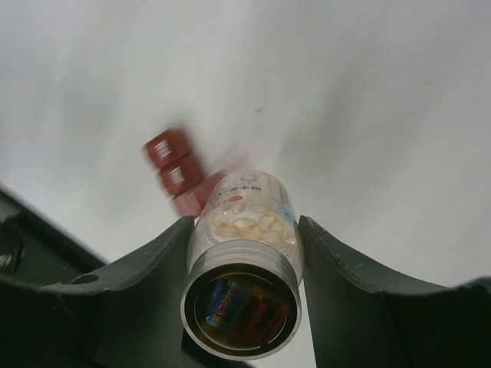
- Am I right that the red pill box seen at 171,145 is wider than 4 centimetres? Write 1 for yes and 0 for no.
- 0
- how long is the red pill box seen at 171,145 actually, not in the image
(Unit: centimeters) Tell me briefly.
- That's around 4.1 centimetres.
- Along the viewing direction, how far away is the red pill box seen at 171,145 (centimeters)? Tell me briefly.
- Close to 27.9 centimetres.
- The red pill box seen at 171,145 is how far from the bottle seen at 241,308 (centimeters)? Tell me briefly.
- Best guess: 20.6 centimetres.
